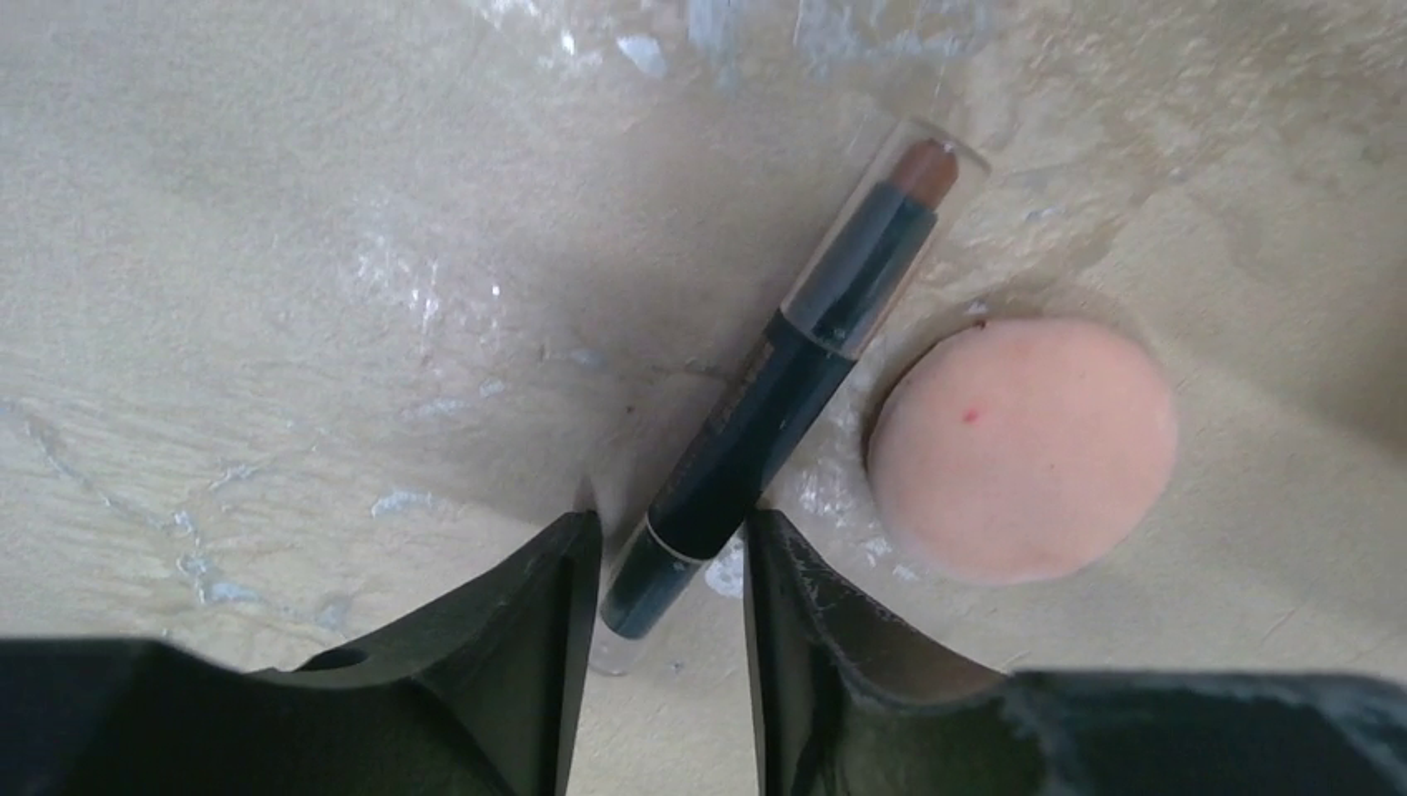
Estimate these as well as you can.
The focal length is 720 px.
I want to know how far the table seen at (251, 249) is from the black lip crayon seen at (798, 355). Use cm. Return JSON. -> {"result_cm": 9.6}
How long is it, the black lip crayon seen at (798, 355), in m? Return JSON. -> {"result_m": 0.118}
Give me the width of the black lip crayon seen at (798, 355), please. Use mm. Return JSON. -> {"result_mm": 15}
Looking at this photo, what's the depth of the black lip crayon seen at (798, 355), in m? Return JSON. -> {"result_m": 0.125}
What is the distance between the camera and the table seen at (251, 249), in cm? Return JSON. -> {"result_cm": 12.1}
